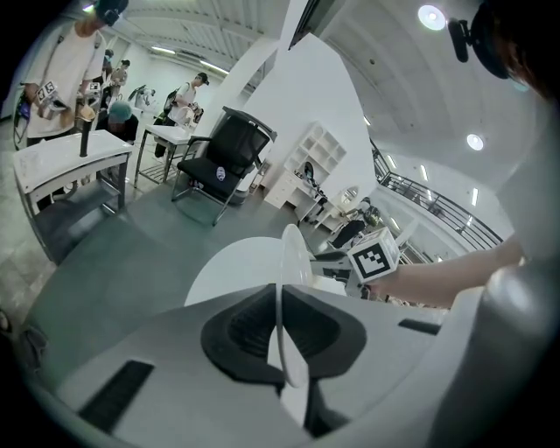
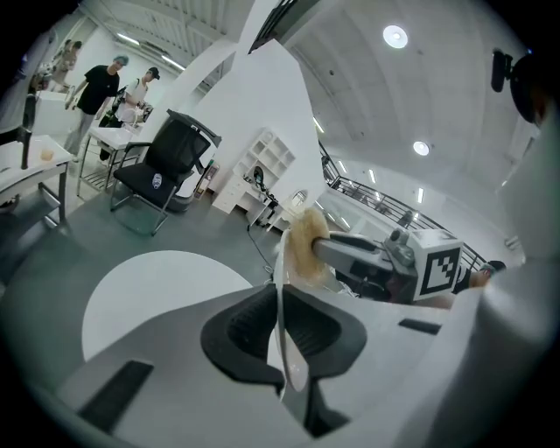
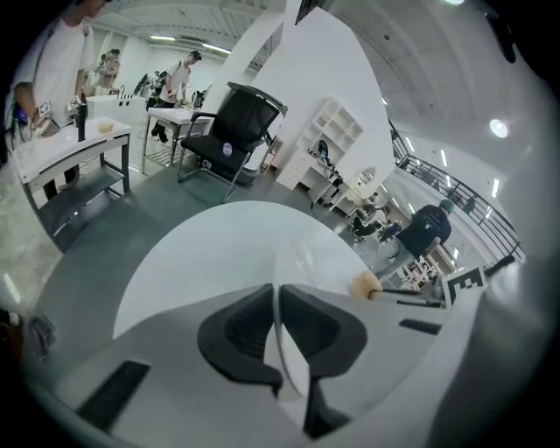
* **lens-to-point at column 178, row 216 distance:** 3 ft.
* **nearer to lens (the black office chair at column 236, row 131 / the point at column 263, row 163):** The black office chair at column 236, row 131.
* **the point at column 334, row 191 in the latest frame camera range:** 9 ft.
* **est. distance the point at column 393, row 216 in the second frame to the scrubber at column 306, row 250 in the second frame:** 20 ft.
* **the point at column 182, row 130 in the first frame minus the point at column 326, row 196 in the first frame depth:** -6 ft.
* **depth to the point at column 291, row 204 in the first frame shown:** 11 ft.
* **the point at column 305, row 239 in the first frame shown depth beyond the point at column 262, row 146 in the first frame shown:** 4 ft.
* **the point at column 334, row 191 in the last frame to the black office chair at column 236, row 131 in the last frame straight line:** 8 ft.
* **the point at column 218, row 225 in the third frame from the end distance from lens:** 4 ft.
